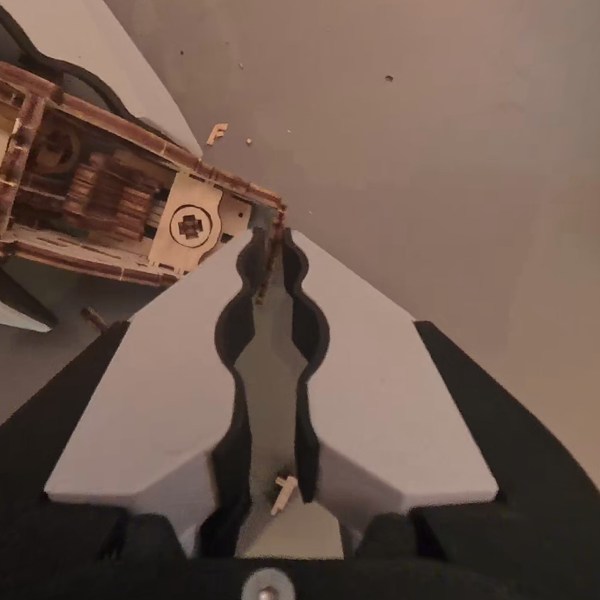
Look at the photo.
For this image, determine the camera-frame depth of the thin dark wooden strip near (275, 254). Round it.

0.13 m

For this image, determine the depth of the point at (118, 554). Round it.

0.06 m

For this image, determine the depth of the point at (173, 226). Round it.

0.14 m

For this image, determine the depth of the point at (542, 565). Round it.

0.06 m

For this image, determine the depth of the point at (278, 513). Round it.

0.17 m

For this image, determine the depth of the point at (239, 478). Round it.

0.08 m

